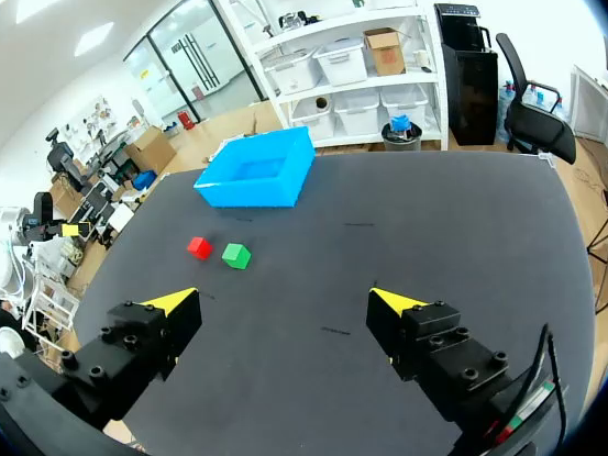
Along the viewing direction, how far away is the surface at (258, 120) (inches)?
102.1in

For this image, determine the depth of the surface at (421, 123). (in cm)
123.9cm

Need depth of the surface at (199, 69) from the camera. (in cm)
292.1cm

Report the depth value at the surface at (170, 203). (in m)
0.604m

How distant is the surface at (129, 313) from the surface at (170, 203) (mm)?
641mm

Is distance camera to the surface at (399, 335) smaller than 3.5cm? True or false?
False

